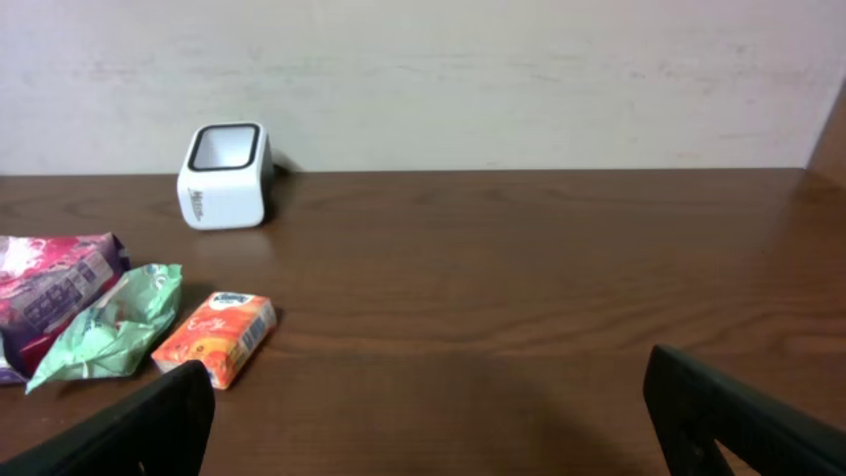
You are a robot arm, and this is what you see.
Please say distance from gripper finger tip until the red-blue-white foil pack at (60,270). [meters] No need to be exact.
around 0.35 meters

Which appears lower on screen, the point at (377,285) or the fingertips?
the fingertips

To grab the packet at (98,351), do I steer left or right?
left

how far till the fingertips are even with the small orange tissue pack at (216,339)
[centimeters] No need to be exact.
around 17 centimeters

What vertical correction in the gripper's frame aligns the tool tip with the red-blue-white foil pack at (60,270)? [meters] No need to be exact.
down by 0.09 meters

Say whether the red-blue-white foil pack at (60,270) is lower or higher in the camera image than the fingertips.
higher

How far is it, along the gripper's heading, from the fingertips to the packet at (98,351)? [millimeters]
around 150 millimeters

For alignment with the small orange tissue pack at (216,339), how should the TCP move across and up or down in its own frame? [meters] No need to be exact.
left by 0.14 meters; down by 0.12 meters

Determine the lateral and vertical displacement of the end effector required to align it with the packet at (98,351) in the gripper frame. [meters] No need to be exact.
left by 0.21 meters; down by 0.11 meters

